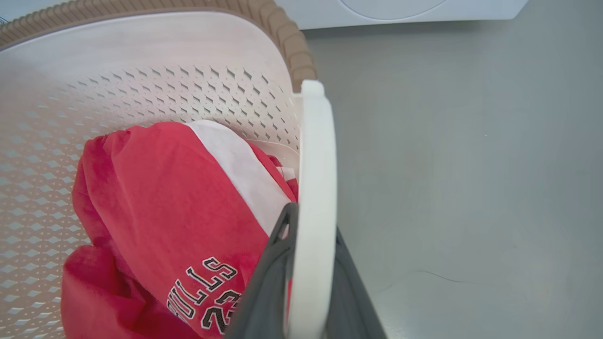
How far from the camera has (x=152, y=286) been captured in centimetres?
16.9

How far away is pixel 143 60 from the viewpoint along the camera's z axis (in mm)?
149

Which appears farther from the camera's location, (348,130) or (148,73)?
(348,130)

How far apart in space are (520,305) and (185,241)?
0.877ft

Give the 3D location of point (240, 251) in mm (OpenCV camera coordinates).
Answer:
(-42, 58, 163)

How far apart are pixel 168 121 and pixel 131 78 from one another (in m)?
0.045

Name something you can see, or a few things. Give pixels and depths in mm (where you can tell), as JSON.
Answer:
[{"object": "thin dark hairline", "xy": [438, 277], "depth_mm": 196}, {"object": "appliance", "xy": [400, 12]}]

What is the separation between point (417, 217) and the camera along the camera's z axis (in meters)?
0.207

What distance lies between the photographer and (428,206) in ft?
0.679

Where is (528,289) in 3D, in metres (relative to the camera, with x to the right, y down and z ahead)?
(0.184, 0.096, 0.178)

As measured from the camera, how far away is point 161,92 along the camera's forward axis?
176 mm

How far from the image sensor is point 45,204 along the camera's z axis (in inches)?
7.77

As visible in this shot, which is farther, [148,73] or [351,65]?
[351,65]

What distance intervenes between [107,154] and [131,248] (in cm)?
8.7

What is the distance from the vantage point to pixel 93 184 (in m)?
0.192

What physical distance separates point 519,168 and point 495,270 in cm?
8.9

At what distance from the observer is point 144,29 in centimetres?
12.4
